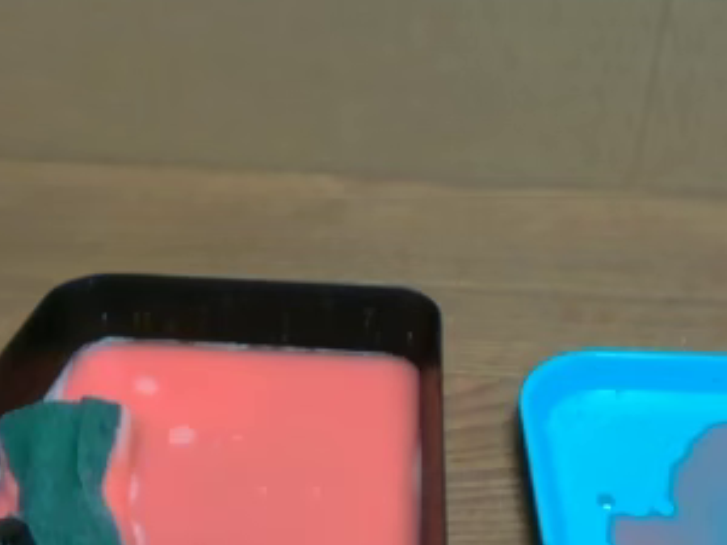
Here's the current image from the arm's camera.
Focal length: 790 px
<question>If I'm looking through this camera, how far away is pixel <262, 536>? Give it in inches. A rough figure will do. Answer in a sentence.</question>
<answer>Along the camera's viewing axis, pixel <262, 536> is 12 inches out.</answer>
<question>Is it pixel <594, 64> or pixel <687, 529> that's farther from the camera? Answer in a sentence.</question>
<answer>Looking at pixel <594, 64> and pixel <687, 529>, the one further back is pixel <594, 64>.</answer>
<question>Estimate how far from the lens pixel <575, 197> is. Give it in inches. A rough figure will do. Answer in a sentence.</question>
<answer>The camera sees pixel <575, 197> at a depth of 23 inches.</answer>
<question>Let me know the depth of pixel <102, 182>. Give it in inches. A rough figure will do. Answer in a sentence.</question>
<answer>Along the camera's viewing axis, pixel <102, 182> is 23 inches out.</answer>
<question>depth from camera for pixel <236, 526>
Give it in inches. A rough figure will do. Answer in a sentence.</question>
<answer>Seen from the camera, pixel <236, 526> lies at a depth of 12 inches.</answer>
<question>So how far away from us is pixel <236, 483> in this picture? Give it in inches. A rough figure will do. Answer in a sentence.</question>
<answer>Pixel <236, 483> is at a depth of 13 inches.</answer>
